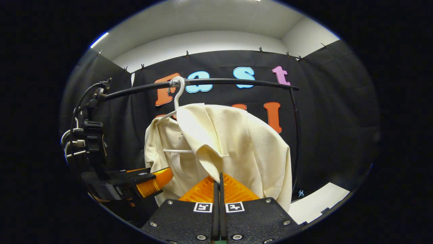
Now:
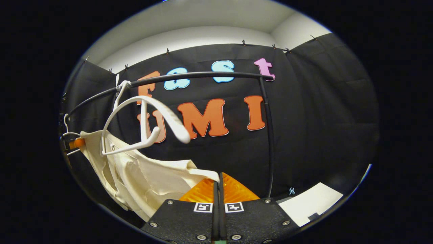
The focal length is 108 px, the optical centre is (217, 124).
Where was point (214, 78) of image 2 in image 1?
[237, 85]
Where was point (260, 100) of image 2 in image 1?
[278, 107]
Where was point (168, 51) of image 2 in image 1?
[188, 53]
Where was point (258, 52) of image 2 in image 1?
[274, 60]
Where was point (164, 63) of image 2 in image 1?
[185, 66]
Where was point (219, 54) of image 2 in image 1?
[239, 60]
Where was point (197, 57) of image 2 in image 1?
[218, 62]
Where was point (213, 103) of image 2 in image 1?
[236, 108]
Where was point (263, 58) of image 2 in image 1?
[280, 66]
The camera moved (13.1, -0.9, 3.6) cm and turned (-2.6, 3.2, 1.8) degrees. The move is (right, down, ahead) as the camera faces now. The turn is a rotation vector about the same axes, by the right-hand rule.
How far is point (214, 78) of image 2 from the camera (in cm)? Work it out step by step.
Match in image 1: (237, 85)
Lens distortion: too large to triangulate
Estimated depth: about 84.0 cm
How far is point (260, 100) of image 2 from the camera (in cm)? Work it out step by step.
Match in image 1: (278, 107)
Lens distortion: too large to triangulate
Estimated depth: about 82.3 cm
